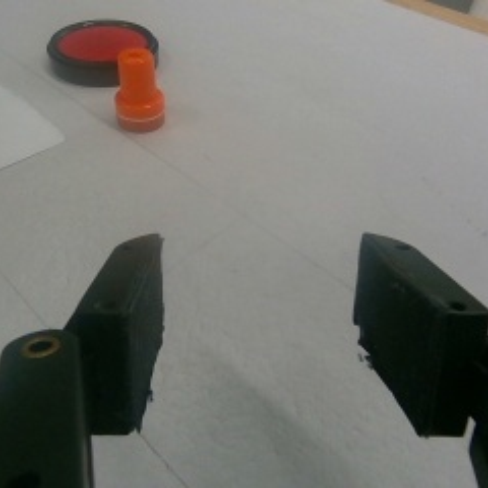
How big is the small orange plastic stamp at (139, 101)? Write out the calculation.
Physical size: about 4.0 cm
Edges: (139, 49), (139, 131)
Apparent size = 131 - 49 = 82 px
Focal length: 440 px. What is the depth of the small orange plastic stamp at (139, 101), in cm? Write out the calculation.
Distance from the camera = focal length * physical size / apparent size = 440 * 4.0 / 82 = 21.5 cm
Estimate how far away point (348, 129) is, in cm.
24.5
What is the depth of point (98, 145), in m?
0.23
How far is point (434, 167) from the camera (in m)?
0.23
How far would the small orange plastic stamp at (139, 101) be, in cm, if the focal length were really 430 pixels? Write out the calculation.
Distance from the camera = focal length * physical size / apparent size = 430 * 4.0 / 82 = 21.0 cm
